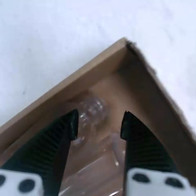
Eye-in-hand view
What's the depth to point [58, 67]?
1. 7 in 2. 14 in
1.
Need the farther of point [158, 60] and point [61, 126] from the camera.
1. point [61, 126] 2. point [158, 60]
2.
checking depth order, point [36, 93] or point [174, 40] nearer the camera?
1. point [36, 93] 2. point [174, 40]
2.
